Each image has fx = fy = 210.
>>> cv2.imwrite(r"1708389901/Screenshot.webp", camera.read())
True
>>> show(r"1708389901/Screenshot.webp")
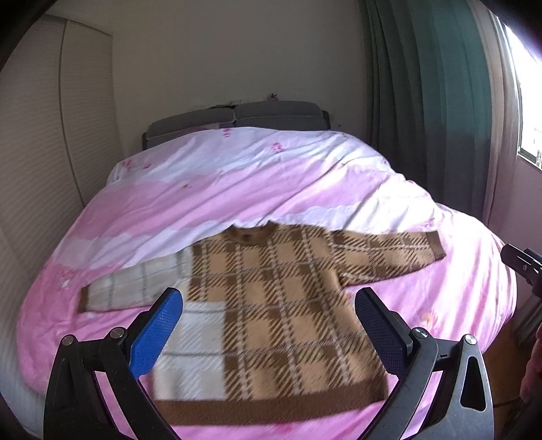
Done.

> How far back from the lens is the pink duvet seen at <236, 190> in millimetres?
About 661 millimeters
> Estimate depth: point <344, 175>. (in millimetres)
About 691 millimeters
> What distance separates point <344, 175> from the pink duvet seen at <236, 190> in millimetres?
About 376 millimeters
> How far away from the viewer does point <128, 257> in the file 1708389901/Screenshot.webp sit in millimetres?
About 486 millimeters
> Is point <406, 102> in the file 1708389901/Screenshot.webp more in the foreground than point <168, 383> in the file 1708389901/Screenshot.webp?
No
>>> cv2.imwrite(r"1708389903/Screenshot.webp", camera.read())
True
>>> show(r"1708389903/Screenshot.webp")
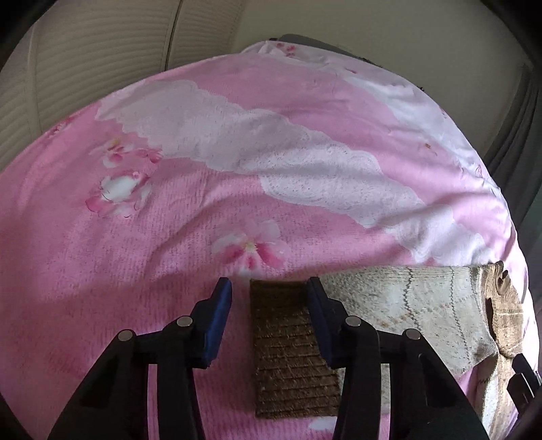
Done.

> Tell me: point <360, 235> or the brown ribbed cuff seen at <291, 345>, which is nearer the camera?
The brown ribbed cuff seen at <291, 345>
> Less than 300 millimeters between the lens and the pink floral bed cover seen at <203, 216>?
Yes
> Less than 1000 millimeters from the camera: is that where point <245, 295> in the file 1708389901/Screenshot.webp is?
Yes
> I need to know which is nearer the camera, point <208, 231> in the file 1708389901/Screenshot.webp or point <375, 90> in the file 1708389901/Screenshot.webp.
Point <208, 231> in the file 1708389901/Screenshot.webp
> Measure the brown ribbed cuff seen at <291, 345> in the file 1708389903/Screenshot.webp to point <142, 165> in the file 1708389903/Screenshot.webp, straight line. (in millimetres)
About 205 millimeters
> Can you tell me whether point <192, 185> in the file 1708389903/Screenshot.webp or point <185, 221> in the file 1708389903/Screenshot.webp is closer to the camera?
Point <185, 221> in the file 1708389903/Screenshot.webp
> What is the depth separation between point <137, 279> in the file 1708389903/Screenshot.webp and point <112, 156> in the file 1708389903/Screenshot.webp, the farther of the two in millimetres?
About 56 millimeters
